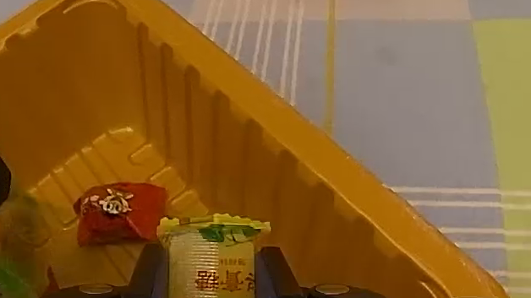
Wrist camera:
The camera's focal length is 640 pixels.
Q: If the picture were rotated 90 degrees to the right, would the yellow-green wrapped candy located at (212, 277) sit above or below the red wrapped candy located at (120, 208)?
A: below
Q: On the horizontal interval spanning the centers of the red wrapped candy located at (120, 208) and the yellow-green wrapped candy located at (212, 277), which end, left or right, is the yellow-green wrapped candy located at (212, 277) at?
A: right
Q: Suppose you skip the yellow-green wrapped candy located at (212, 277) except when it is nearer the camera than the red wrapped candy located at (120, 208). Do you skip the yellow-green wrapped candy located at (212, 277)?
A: no
